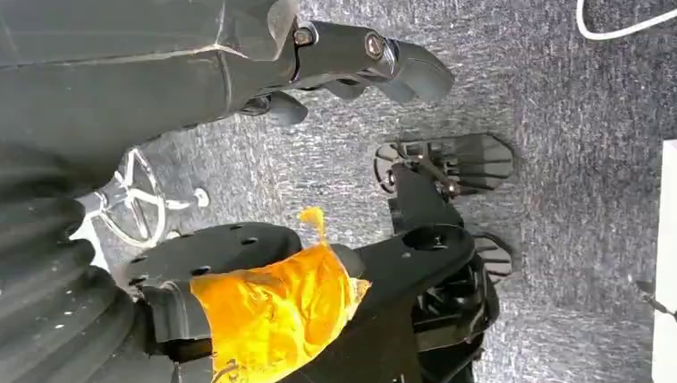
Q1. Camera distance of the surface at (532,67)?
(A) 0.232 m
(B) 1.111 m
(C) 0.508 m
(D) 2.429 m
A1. (C)

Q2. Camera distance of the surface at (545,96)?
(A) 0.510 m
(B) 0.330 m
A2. (A)

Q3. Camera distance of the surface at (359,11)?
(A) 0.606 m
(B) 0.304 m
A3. (A)

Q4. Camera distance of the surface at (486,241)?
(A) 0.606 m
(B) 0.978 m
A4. (A)

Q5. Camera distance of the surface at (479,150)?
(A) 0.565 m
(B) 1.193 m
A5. (A)

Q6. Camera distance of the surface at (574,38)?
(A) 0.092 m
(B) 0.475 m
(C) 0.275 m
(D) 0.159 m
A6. (B)

